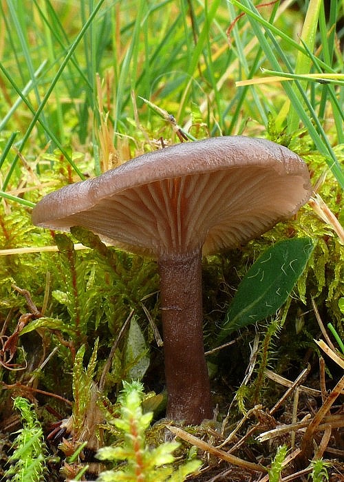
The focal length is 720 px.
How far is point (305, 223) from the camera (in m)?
0.125
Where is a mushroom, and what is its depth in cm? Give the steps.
Pixel: (185, 229)
Edge pixels: (166, 415), (210, 138)
Span in the image = sqrt((210 - 166)**2 + (415 - 138)**2) = 280 px
Actual span ~ 4.3 cm
Depth = focal length * actual span / span in the image = 720 * 4.3 / 280 = 11.1 cm
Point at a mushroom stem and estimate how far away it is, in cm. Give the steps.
Pixel: (184, 338)
Edge pixels: (179, 254), (190, 423)
Span in the image = sqrt((190 - 179)**2 + (423 - 254)**2) = 169 px
Actual span ~ 2.7 cm
Depth = focal length * actual span / span in the image = 720 * 2.7 / 169 = 11.5 cm
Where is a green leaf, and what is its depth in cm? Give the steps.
Pixel: (267, 284)
Edge pixels: (220, 339), (307, 237)
Span in the image = sqrt((307 - 220)**2 + (339 - 237)**2) = 134 px
Actual span ~ 2.1 cm
Depth = focal length * actual span / span in the image = 720 * 2.1 / 134 = 11.3 cm
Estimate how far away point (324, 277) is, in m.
0.121
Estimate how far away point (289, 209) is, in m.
0.118
